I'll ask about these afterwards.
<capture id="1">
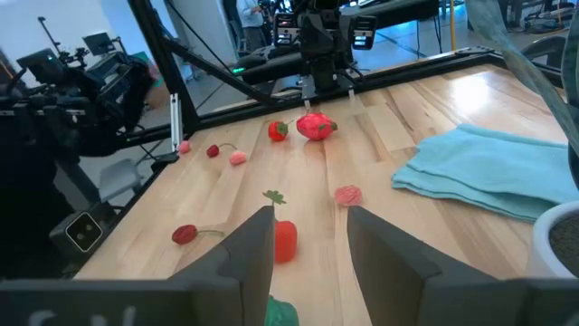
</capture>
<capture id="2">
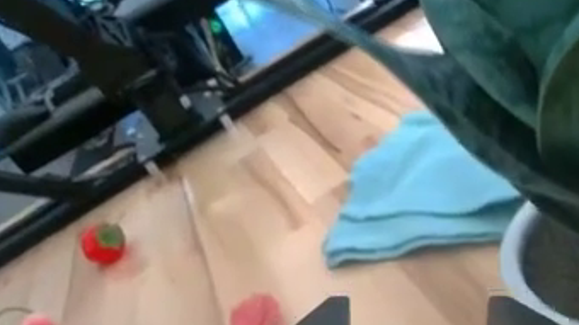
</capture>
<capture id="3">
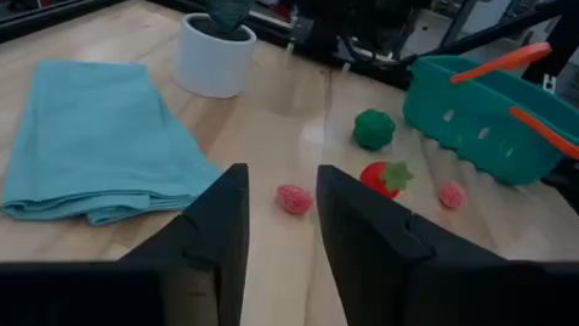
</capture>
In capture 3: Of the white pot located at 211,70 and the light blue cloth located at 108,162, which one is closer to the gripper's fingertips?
The light blue cloth.
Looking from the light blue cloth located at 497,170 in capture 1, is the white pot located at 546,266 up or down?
Down.
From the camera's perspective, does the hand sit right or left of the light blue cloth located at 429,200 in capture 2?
Left.
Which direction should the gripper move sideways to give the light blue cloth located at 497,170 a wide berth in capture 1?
Left.
